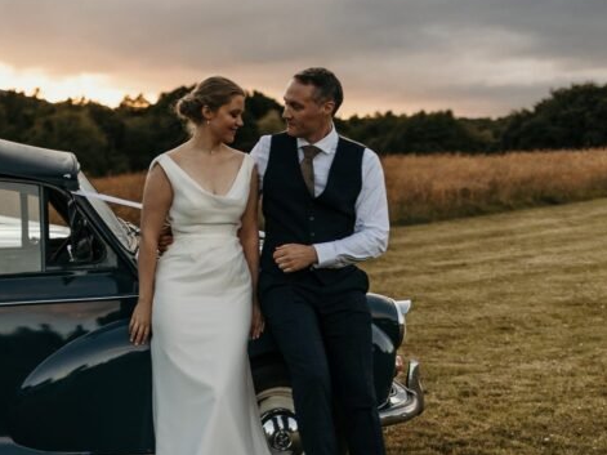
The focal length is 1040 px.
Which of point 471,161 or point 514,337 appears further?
point 471,161

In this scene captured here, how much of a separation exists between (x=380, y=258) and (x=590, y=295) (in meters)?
4.94

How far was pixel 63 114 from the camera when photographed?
233 feet

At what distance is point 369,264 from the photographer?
52.9 feet

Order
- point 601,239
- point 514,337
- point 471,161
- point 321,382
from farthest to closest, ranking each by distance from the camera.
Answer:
1. point 471,161
2. point 601,239
3. point 514,337
4. point 321,382

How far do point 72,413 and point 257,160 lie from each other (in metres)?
1.49

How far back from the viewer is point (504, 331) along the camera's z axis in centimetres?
1046

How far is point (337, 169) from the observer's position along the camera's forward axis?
16.0 ft

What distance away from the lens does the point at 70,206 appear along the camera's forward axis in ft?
16.3

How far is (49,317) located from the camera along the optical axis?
15.8ft

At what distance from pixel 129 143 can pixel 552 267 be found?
195 ft

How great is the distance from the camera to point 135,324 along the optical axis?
480cm

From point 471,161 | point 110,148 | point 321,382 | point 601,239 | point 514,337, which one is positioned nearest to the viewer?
point 321,382

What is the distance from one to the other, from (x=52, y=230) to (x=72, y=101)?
73.5 metres

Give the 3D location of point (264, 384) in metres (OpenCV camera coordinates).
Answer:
(-0.19, 0.78, 5.16)

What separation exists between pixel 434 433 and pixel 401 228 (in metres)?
15.0

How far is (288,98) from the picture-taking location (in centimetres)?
487

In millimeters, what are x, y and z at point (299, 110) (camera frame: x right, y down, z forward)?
(-21, -544, 4835)

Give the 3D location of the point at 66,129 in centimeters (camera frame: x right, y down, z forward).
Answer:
(-1592, -660, 6853)

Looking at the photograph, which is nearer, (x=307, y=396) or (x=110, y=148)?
(x=307, y=396)

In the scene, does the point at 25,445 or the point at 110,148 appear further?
the point at 110,148

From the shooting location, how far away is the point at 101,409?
4879 mm

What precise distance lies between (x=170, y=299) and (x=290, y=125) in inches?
38.9
